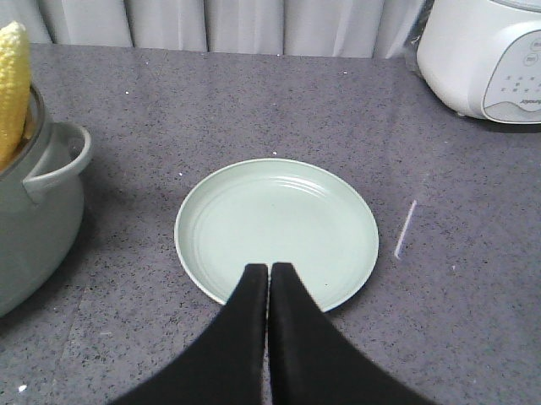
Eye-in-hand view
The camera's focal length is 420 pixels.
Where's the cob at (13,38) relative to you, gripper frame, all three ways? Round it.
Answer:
Left by 6 in / up by 3 in / forward by 7 in
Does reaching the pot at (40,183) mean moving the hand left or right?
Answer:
Left
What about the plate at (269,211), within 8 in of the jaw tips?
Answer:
No
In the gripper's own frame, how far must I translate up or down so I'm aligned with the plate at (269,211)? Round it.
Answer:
Down by 4 in
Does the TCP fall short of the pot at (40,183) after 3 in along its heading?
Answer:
Yes
